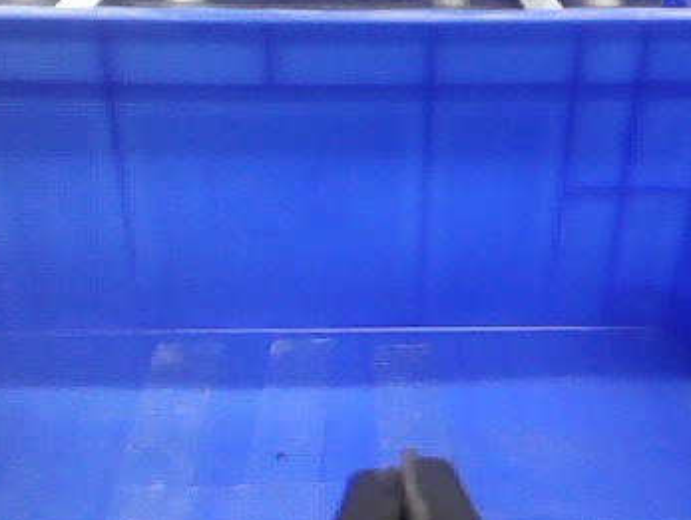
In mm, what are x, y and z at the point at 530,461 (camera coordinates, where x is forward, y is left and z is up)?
(389, -75, -81)

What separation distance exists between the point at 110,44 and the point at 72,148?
0.05 m

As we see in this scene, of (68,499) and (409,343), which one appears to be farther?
(409,343)

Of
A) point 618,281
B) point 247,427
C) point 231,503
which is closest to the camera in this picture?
point 231,503

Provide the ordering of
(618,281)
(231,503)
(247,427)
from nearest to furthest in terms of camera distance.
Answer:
1. (231,503)
2. (247,427)
3. (618,281)

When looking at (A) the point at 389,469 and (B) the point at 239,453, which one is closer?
(A) the point at 389,469

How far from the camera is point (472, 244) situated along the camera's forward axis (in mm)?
444

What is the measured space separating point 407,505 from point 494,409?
1.059ft

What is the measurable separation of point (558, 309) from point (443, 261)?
62 millimetres

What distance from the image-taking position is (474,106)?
1.353 ft

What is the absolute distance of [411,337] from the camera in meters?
0.46

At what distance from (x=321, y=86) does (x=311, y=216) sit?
6.0 cm

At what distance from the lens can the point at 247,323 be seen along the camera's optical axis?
1.528 ft

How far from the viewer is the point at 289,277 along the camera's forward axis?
17.87 inches

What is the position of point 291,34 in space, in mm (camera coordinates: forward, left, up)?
(400, 22, 91)

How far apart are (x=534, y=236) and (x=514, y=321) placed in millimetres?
46

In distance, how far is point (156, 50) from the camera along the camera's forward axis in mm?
404

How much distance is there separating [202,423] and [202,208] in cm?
9.5

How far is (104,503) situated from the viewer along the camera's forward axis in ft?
1.23

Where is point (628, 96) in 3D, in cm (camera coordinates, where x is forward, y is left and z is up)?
(41.0, -12.0, 6.9)

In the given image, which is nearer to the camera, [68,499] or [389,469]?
[389,469]

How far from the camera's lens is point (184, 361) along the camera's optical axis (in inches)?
17.70

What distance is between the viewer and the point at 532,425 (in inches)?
16.01
